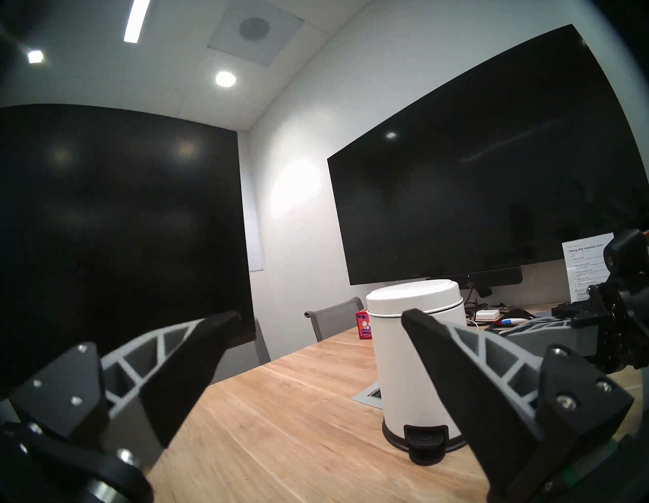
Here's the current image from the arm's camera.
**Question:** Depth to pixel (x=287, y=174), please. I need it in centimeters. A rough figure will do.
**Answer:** 252 cm

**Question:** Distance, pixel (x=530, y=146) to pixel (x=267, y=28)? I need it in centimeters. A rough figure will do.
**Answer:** 208 cm

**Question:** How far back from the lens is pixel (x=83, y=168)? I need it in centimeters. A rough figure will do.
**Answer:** 24 cm

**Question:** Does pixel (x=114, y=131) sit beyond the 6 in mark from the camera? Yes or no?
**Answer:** yes

